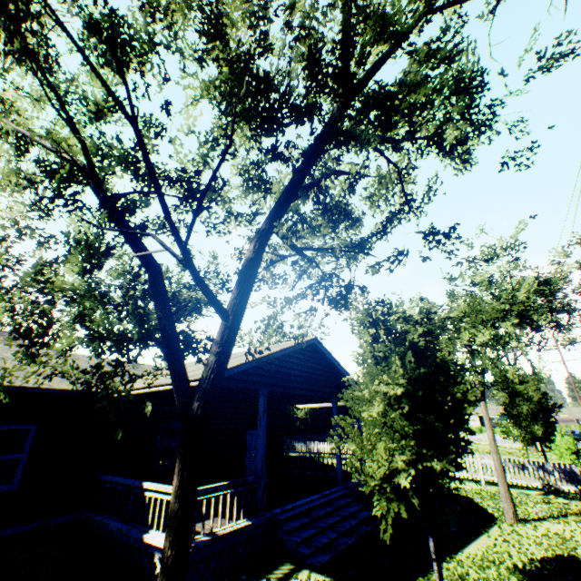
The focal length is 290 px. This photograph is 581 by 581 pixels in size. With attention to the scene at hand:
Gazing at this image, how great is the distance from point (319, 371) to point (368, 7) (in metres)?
12.0

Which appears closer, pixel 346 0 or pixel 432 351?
pixel 346 0

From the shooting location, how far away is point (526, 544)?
28.9 ft

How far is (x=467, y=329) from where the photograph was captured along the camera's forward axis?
14305 mm

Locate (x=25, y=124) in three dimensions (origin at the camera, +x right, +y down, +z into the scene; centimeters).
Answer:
(-272, -170, 299)

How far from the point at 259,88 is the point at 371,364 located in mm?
6335

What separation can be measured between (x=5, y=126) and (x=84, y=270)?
1311 millimetres

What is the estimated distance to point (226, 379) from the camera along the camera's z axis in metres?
8.47

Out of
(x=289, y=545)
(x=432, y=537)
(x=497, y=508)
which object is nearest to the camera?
(x=432, y=537)

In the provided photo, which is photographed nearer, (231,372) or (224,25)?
(224,25)

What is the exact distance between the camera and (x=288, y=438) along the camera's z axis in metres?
28.6

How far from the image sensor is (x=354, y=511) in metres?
10.4

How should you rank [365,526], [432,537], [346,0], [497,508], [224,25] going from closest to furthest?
[346,0]
[224,25]
[432,537]
[365,526]
[497,508]

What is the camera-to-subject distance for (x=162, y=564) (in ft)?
7.04

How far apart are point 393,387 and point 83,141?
634 centimetres

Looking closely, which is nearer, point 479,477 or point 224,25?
point 224,25

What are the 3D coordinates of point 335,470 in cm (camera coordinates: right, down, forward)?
(277, 1109, 1788)

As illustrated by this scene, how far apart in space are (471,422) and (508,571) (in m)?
69.1

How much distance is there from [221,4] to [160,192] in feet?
5.34

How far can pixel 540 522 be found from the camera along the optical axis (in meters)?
10.5

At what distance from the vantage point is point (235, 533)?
24.6 ft

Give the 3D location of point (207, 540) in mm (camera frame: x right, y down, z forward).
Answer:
(-1904, 5734, 6660)

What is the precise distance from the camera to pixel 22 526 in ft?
25.5
